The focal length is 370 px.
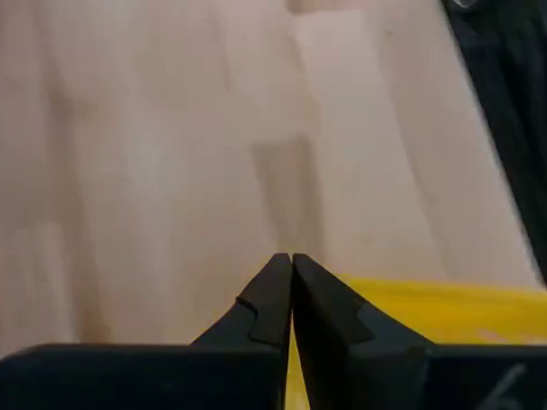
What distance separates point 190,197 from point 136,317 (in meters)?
0.06

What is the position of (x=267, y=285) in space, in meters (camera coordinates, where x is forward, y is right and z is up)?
(0.081, -0.001, -0.018)

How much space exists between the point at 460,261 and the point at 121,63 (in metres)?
0.21

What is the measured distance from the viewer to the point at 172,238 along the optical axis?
17.7 centimetres

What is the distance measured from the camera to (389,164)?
20.8 cm

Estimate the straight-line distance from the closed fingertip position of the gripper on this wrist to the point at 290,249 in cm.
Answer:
7.7

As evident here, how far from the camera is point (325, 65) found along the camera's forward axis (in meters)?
0.21

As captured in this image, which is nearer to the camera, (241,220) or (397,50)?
(241,220)

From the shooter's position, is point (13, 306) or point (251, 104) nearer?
point (13, 306)

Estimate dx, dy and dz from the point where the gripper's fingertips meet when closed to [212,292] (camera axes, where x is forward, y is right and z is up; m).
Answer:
(0.066, -0.036, -0.022)

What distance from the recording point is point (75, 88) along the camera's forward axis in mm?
185

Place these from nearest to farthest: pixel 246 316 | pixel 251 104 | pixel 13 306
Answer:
pixel 246 316 → pixel 13 306 → pixel 251 104

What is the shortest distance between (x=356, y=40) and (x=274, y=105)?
6.7 cm

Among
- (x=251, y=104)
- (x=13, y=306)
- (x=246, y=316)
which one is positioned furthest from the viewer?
(x=251, y=104)

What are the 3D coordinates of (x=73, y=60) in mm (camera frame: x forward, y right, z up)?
(187, -104, 75)

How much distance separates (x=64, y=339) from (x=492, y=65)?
285mm

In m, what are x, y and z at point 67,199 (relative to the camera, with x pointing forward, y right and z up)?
(0.172, -0.098, 0.002)

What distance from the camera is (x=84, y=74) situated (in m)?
0.19

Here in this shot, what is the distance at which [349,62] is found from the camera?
21.6 cm

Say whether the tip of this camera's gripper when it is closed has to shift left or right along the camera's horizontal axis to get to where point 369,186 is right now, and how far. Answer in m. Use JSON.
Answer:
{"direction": "right", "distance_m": 0.046}

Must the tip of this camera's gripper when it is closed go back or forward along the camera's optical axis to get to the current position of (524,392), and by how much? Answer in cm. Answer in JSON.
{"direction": "back", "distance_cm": 7.3}

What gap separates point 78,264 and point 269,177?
0.10 m

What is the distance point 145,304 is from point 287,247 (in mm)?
73

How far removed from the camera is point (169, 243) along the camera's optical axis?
176 millimetres

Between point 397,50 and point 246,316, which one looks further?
point 397,50

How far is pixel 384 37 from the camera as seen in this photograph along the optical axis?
0.22m

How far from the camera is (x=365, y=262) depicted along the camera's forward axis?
19.3 centimetres
